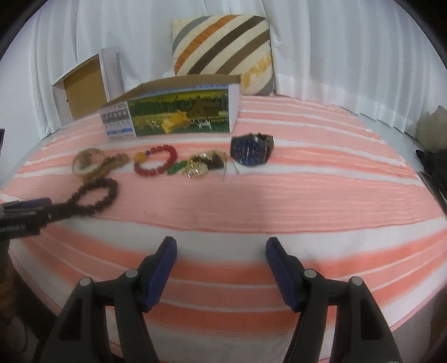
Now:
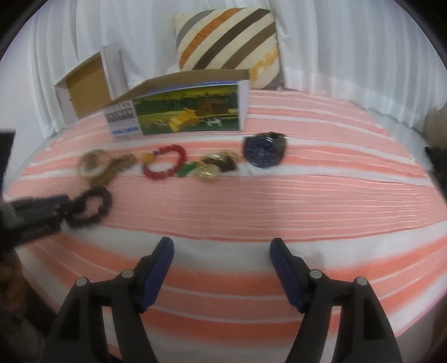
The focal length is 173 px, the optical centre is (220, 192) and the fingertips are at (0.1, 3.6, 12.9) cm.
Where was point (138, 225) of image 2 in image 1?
[130, 218]
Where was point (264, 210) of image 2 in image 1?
[251, 205]
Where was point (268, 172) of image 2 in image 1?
[255, 170]
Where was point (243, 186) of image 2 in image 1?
[230, 183]
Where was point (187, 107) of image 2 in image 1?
[180, 109]
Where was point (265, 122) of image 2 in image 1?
[255, 125]
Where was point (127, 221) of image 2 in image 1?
[119, 214]
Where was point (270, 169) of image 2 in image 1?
[257, 167]
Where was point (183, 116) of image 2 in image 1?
[175, 118]
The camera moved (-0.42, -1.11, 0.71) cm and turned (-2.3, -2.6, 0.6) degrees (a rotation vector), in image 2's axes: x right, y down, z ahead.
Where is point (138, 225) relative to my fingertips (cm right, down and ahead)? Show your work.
Match in image 1: (130, 218)
Lens distortion: large, but it has little effect on this depth
With the camera's turn undone = (130, 218) rotated by (2.3, 2.6, -0.6) degrees = (140, 211)
Disparity in y = 211 - 225 = -14 px
Pixels from centre = 211 - 192 = 19 px
Depth = (focal length × move down - pixels from centre × move ahead) / disparity = (173 × (-1.11) - 19 × 0.71) / (-14) = (-192.03 - 13.49) / (-14) = -205.52 / (-14) = 14.7 cm
Right of the camera ≈ -7.7 cm
Down from the camera ≈ 3.1 cm
From the fingertips = (right, down, depth) - fingertips = (-7.7, 3.1, 14.7) - (0.1, 3.6, 12.9) = (-7.8, -0.5, 1.8) cm
Between the fingers? no
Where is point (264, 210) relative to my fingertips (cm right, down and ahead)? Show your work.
Match in image 1: (251, 205)
Lens distortion: too large to triangulate
Depth by eye ≈ 14.8 cm
Right of the camera ≈ 3.9 cm
Down from the camera ≈ 1.7 cm
From the fingertips = (right, down, depth) - fingertips = (3.9, 1.7, 14.8) - (0.1, 3.6, 12.9) = (3.8, -1.9, 1.9) cm
Between the fingers? no
